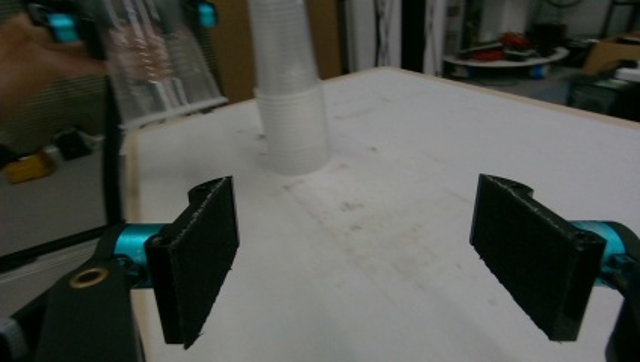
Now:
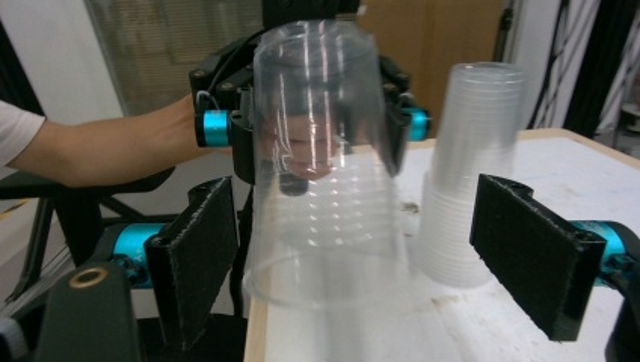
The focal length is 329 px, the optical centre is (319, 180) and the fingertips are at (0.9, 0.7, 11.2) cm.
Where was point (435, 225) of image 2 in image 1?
[272, 125]
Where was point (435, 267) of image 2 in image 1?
[280, 163]
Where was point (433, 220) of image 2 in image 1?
[269, 122]
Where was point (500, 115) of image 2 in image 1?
[290, 16]
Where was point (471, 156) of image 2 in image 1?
[278, 52]
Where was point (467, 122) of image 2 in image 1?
[268, 26]
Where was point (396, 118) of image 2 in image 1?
[189, 6]
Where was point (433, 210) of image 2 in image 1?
[267, 112]
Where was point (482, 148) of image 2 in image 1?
[285, 46]
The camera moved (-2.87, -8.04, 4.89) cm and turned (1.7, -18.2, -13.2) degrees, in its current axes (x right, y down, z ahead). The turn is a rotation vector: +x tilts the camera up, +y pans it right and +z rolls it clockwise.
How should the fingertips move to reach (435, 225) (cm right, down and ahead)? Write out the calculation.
In image 1: (272, 125)
Lens distortion: small
With the camera's turn undone = (272, 125) rotated by (-1.7, 18.2, 13.2) degrees = (389, 137)
Disparity in y = 137 - 225 = -88 px
Pixels from centre = 137 - 180 = -43 px
Depth = (focal length * move down - pixels from centre * move ahead) / disparity = (329 * (-8.04) - (-43) * 4.89) / (-88) = (-2645.16 - (-210.27)) / (-88) = -2434.89 / (-88) = 27.7 cm
Right of the camera = (x - centre x) * depth / focal length = (435 - 319) * 27.7 / 329 = 9.8 cm
Down from the camera = (y - centre y) * depth / focal length = (225 - 180) * 27.7 / 329 = 3.8 cm
From the fingertips = (right, down, depth) - fingertips = (9.8, 3.8, 27.7) - (0.9, 0.7, 11.2) = (8.9, 3.1, 16.5) cm
Between the fingers? no
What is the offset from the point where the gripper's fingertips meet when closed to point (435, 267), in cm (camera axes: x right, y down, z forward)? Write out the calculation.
In image 1: (280, 163)
Lens distortion: small
With the camera's turn undone = (280, 163) rotated by (-1.7, 18.2, 13.2) degrees = (389, 176)
Disparity in y = 176 - 267 = -91 px
Pixels from centre = 176 - 180 = -4 px
Depth = (focal length * move down - pixels from centre * move ahead) / disparity = (329 * (-8.04) - (-4) * 4.89) / (-91) = (-2645.16 - (-19.56)) / (-91) = -2625.6 / (-91) = 28.9 cm
Right of the camera = (x - centre x) * depth / focal length = (435 - 319) * 28.9 / 329 = 10.2 cm
Down from the camera = (y - centre y) * depth / focal length = (267 - 180) * 28.9 / 329 = 7.6 cm
From the fingertips = (right, down, depth) - fingertips = (10.2, 7.6, 28.9) - (0.9, 0.7, 11.2) = (9.3, 6.9, 17.7) cm
Between the fingers? no
